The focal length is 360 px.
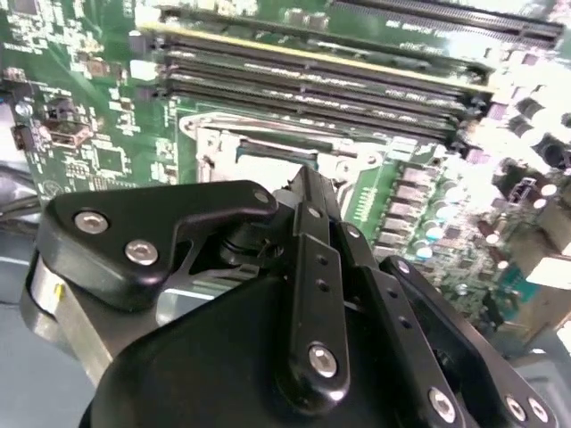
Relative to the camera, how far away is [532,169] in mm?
174

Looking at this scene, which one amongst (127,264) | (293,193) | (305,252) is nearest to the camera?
(127,264)

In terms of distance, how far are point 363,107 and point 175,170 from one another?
105 mm

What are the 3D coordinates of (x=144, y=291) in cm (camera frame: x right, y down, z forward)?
(-2.7, 1.5, 6.8)

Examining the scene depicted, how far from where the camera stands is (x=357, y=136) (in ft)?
0.567

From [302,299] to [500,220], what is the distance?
0.163 meters

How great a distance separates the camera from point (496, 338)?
0.742ft

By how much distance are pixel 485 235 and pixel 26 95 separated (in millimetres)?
251

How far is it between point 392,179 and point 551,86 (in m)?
0.078

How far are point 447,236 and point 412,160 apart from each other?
0.179ft

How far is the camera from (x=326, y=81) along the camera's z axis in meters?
0.158

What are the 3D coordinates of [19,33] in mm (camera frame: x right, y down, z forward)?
(-122, -83, 161)

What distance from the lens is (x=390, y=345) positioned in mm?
74

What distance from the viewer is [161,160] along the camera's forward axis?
193 millimetres

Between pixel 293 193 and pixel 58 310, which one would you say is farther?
pixel 293 193

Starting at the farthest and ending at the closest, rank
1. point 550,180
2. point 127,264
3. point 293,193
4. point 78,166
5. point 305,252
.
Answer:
point 78,166 → point 550,180 → point 293,193 → point 305,252 → point 127,264

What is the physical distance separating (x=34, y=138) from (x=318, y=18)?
165 millimetres

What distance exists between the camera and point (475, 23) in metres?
0.135

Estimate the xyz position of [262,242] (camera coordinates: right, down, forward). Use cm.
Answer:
(-0.7, 0.9, 10.9)

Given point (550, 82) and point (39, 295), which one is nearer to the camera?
point (39, 295)

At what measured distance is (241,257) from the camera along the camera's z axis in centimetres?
10.7

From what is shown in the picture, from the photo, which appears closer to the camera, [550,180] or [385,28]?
[385,28]

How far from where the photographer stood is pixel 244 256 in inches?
4.25
